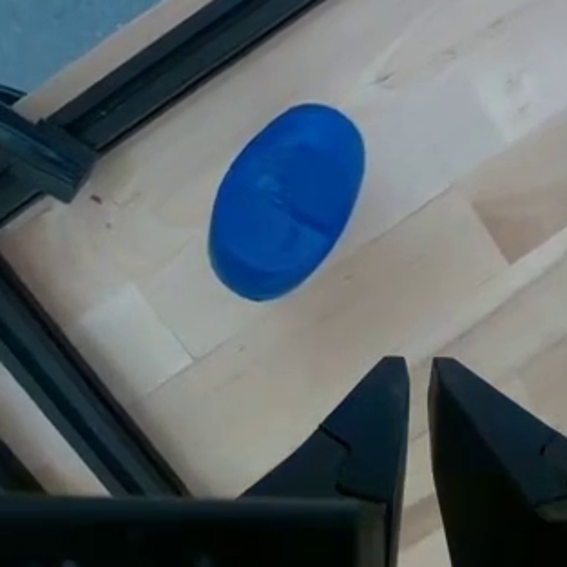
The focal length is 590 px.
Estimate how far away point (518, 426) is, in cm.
7.5
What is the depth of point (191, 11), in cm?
24.4
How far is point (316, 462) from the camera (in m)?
0.065
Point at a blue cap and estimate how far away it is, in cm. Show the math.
Location: (290, 187)
Opposite edges: (234, 290), (337, 111)
Size in the image = sqrt((337 - 234)**2 + (290 - 111)**2) = 207 px
Actual size ~ 6.8 cm
Distance from the camera = focal length * actual size / size in the image = 590 * 6.8 / 207 = 19.4 cm
